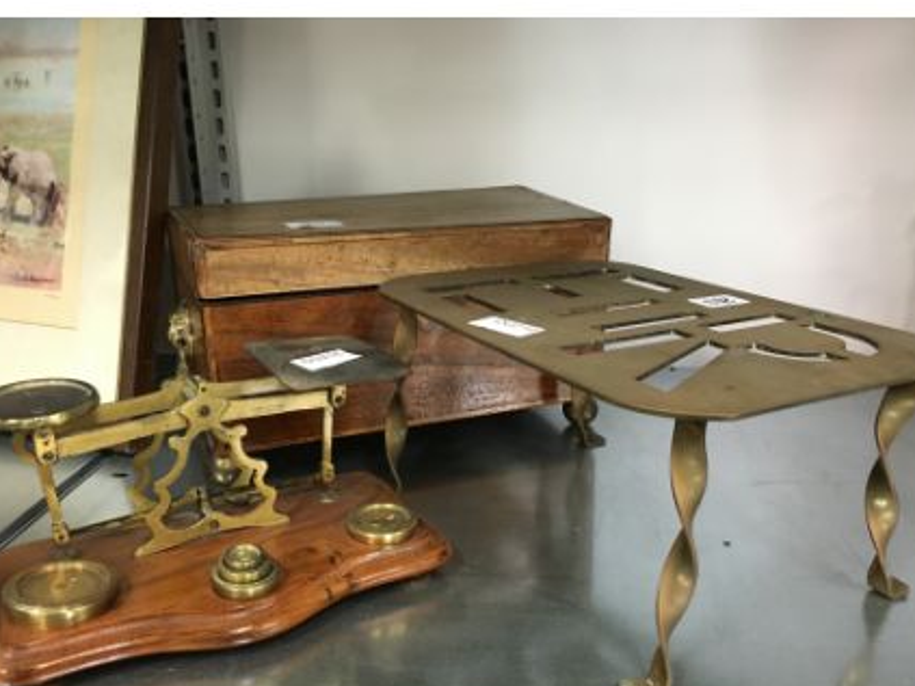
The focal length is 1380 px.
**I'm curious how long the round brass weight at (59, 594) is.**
0.060 m.

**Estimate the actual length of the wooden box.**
0.270 m.

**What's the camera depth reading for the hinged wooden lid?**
0.865 m.

